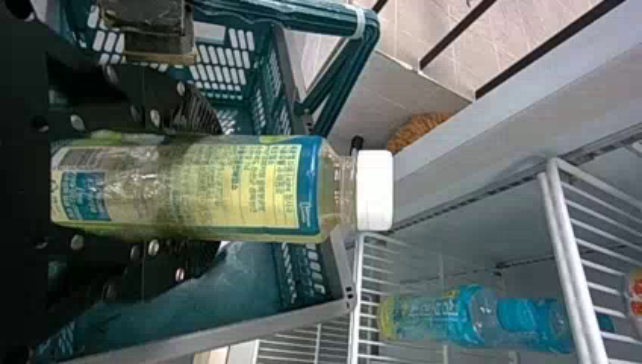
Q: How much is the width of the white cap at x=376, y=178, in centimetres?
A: about 1.7 cm
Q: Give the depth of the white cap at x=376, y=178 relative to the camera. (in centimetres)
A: about 15.6 cm
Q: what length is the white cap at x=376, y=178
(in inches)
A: about 1.5 in
